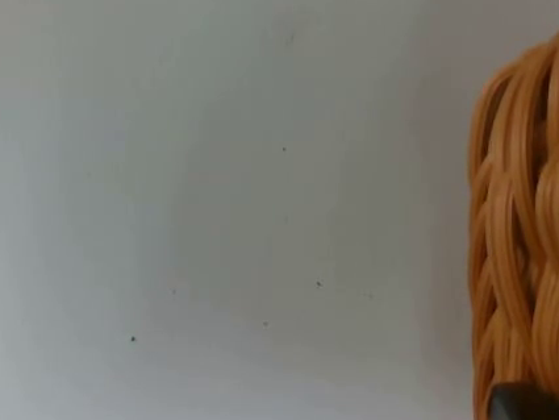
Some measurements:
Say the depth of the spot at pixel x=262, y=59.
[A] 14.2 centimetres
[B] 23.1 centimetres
B
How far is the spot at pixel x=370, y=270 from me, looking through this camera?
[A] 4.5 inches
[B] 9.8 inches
B
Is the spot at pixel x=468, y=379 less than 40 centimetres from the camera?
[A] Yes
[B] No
A
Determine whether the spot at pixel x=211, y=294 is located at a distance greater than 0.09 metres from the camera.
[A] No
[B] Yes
B
